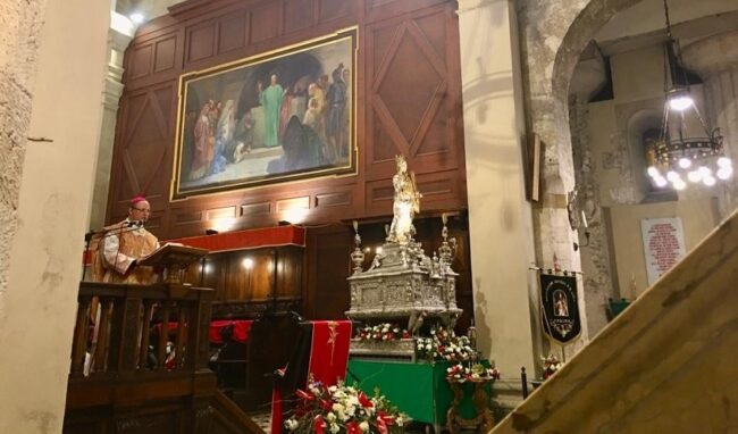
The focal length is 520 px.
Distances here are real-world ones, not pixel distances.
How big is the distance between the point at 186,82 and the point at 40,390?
11291 mm

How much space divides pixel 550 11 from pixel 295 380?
23.5 ft

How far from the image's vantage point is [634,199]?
13.5 metres

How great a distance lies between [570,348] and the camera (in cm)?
743

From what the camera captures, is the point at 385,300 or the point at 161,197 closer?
the point at 385,300

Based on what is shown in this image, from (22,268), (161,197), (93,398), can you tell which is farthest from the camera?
(161,197)

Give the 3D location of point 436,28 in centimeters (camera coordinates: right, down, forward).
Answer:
(122, -339, 944)

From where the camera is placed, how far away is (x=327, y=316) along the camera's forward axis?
29.6ft

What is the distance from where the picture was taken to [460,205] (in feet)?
27.8

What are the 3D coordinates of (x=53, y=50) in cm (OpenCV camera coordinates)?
(-138, -73, 228)

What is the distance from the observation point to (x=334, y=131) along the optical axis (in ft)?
33.1

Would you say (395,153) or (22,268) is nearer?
(22,268)

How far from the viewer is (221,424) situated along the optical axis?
12.2 feet

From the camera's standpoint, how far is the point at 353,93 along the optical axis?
10000 mm

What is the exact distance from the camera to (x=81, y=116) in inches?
94.0

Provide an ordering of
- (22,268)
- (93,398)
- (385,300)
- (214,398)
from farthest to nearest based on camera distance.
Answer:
1. (385,300)
2. (214,398)
3. (93,398)
4. (22,268)

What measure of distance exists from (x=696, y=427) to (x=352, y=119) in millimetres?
9268

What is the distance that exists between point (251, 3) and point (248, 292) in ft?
21.7

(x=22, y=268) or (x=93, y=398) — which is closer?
(x=22, y=268)

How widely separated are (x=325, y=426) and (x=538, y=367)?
523cm

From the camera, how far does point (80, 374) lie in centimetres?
297

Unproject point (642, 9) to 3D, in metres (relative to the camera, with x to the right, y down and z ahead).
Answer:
(6.11, -4.64, 11.69)

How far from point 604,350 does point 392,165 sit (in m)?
8.43
